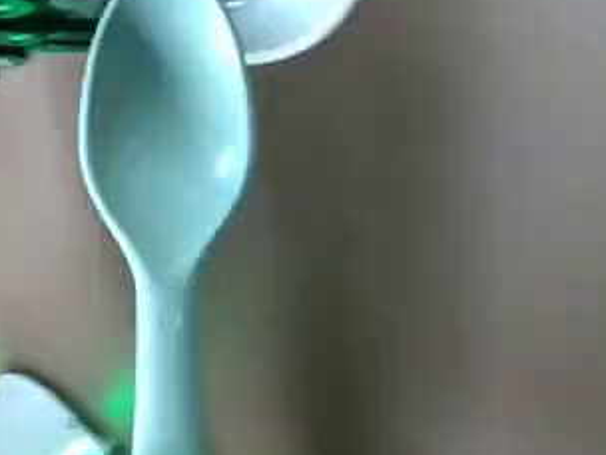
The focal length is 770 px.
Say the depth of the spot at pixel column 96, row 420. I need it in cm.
75.2 cm
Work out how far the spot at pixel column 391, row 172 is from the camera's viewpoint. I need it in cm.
42.6 cm
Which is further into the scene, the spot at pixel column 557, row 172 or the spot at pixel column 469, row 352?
the spot at pixel column 469, row 352
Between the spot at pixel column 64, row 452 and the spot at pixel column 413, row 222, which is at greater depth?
the spot at pixel column 64, row 452
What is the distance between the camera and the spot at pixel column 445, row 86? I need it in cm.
38.5 cm
